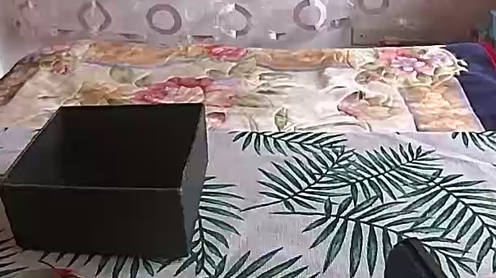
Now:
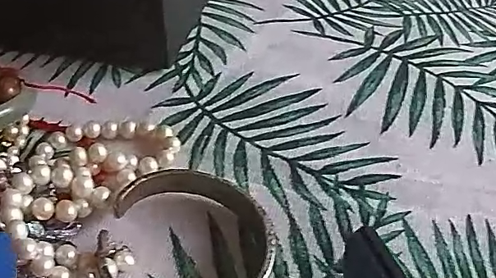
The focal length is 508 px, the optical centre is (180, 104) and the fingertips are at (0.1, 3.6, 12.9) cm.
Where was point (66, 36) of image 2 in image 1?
[101, 239]
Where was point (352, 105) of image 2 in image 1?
[326, 263]
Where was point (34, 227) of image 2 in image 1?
out of view
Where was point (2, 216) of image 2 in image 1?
out of view
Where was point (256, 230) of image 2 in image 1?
out of view
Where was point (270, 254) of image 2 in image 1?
out of view
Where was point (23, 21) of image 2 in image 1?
[68, 232]
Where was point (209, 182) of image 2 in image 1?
out of view
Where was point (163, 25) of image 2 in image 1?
[183, 228]
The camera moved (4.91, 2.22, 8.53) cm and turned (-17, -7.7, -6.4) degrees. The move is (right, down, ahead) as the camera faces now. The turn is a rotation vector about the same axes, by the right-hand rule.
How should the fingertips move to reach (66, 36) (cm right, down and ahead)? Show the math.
Match in image 1: (101, 239)
Lens distortion: small
With the camera's turn undone = (101, 239) rotated by (17, 7.7, 6.4) degrees = (166, 79)
Disparity in x = 166 - 66 = 100 px
Pixels from centre = 166 - 180 = -14 px
Depth = (focal length × move right - pixels from centre × move ahead) / disparity = (508 × 4.91 - (-14) × 8.53) / 100 = (2494.28 - (-119.42)) / 100 = 2613.7 / 100 = 26.1 cm
Right of the camera ≈ -6.0 cm
Down from the camera ≈ -3.6 cm
From the fingertips = (right, down, depth) - fingertips = (-6.0, -3.6, 26.1) - (0.1, 3.6, 12.9) = (-6.1, -7.2, 13.2) cm
Is that point where the fingertips would close? no
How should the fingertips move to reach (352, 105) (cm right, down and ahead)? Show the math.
Match in image 1: (326, 263)
Lens distortion: too large to triangulate
Depth by eye ≈ 22.4 cm
Right of the camera ≈ 7.9 cm
Down from the camera ≈ 0.1 cm
From the fingertips = (right, down, depth) - fingertips = (7.9, 0.1, 22.4) - (0.1, 3.6, 12.9) = (7.8, -3.5, 9.5) cm
Is that point where the fingertips would close? no
